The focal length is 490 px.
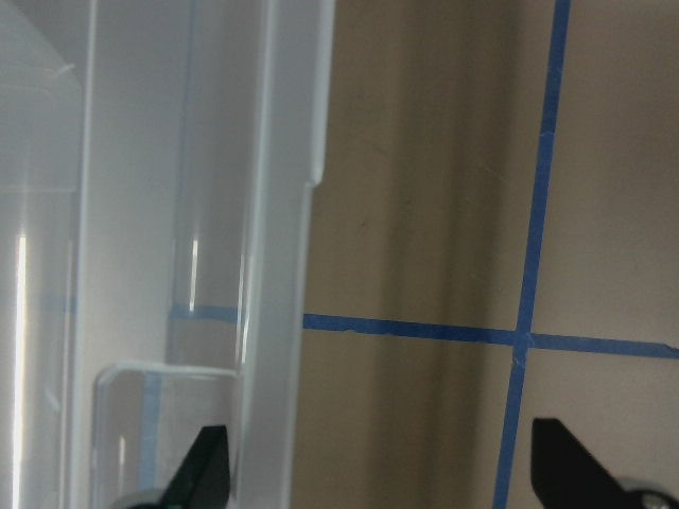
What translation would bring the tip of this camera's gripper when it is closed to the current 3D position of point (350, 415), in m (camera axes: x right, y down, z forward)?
(-0.006, 0.049, 0.168)

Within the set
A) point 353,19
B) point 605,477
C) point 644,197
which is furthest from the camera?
point 644,197

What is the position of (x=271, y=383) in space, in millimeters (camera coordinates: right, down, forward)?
(-46, 84, 322)

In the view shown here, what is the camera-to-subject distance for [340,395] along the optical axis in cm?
32.7

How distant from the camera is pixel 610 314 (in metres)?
0.333

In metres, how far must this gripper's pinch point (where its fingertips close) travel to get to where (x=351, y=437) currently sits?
0.182

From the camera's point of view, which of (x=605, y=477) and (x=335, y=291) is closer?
(x=605, y=477)

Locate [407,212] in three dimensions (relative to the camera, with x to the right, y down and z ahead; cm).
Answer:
(4.3, -2.7, 31.9)

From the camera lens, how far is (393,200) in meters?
0.318

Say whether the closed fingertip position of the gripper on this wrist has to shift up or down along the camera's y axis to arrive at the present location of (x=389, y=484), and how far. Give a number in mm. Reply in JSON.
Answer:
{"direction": "down", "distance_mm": 98}

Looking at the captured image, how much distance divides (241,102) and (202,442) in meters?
0.227

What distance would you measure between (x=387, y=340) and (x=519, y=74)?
19.2cm

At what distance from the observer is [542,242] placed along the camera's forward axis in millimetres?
326

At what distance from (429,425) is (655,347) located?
6.47 inches

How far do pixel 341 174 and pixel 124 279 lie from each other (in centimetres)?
15.2

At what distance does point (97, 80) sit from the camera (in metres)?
0.298

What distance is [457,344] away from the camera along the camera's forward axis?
0.329 m

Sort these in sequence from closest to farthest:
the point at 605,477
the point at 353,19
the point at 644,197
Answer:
the point at 605,477 → the point at 353,19 → the point at 644,197

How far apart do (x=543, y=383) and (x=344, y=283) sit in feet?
0.500

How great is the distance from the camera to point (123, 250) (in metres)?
0.309

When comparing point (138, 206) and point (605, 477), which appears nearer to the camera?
point (605, 477)

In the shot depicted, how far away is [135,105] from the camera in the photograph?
0.301 meters

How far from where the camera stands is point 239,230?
0.312 metres

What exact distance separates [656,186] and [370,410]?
0.794 feet

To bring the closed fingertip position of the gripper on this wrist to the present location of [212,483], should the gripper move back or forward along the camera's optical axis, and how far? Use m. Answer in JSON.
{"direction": "back", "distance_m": 0.033}

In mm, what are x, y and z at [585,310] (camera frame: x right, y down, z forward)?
(164, 37, 332)
